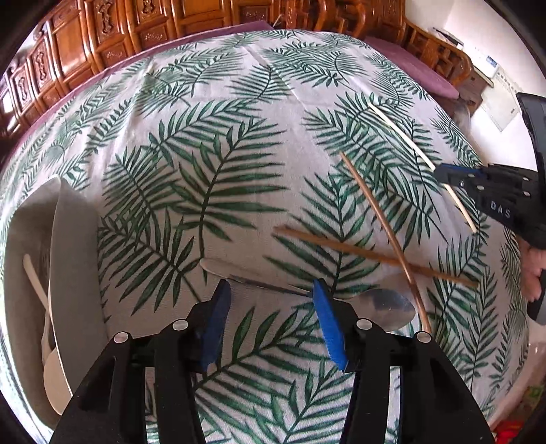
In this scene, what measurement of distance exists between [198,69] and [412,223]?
1.083 feet

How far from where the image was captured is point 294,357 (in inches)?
4.41

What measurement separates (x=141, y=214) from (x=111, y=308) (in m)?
0.077

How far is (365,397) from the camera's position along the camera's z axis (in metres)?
0.042

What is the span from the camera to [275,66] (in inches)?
8.90

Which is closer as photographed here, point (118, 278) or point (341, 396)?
point (341, 396)

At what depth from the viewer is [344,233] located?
0.141 m

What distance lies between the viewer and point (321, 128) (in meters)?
0.177

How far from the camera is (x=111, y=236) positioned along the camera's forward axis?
13.3 cm

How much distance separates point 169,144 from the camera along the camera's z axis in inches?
6.55

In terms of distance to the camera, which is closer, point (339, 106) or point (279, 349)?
point (279, 349)

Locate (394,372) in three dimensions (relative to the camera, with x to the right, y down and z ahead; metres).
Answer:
(0.087, 0.100, 0.106)

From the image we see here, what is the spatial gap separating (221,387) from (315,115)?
24.2 centimetres

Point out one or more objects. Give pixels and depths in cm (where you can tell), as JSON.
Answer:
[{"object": "white container", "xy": [75, 239]}, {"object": "leaf-print tablecloth", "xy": [211, 144], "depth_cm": 16.5}, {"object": "pale chopstick", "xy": [399, 133], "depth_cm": 18.6}, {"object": "white spoon", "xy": [34, 283]}, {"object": "metal spoon", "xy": [385, 304], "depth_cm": 11.9}]

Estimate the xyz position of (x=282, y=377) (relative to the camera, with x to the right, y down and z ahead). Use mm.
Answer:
(6, 89, 107)

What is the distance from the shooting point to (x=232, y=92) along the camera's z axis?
19.7 cm

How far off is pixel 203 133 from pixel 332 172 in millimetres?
120

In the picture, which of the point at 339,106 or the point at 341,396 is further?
the point at 339,106
